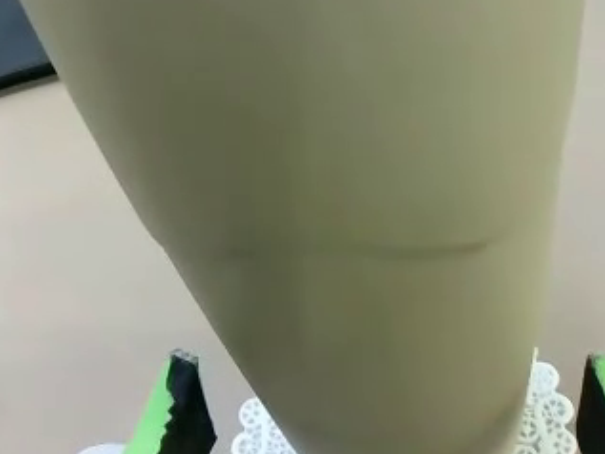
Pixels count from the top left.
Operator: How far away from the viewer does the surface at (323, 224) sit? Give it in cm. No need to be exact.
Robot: About 8 centimeters.
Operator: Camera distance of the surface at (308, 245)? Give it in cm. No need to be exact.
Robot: I'd say 9 centimeters.
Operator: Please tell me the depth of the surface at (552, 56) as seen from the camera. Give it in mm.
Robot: Looks like 81 millimeters.
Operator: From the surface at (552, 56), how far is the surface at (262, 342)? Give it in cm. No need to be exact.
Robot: Looks like 6 centimeters.
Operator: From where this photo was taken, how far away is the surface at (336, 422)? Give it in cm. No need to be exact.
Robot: Estimated at 13 centimeters.
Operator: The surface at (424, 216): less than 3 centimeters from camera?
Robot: nope
